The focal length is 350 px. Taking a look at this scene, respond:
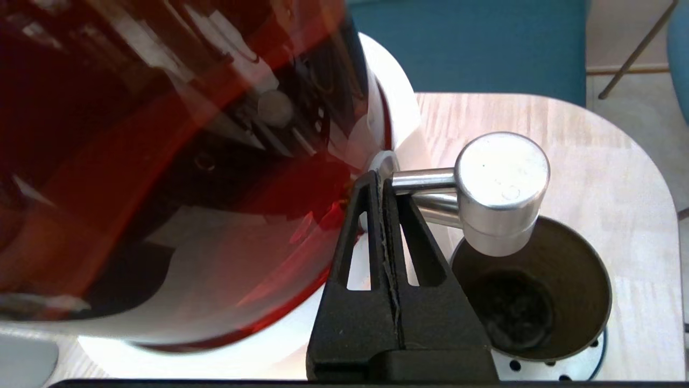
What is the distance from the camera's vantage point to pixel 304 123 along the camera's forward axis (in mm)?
107

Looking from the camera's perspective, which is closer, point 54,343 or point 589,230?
point 589,230

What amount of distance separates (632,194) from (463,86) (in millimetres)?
530

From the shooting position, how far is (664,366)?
267 mm

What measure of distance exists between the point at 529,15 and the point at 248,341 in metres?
0.991

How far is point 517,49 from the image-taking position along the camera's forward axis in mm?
803

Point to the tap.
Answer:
(501, 189)

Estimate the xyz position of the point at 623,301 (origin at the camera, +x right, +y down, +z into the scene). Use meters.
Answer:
(0.235, 0.085, 0.295)

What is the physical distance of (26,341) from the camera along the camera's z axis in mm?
459

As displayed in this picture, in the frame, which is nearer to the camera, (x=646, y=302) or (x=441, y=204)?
(x=441, y=204)

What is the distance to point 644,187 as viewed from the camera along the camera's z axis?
0.325 metres

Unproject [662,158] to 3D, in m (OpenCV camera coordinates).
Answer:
(0.836, -0.110, 0.919)

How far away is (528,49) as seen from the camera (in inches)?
31.29

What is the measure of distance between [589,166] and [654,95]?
3.092 ft

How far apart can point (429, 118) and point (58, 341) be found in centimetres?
59.2

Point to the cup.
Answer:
(538, 301)

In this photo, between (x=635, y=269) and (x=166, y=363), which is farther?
(x=635, y=269)

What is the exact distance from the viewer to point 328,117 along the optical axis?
115 millimetres

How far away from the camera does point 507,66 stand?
787 millimetres
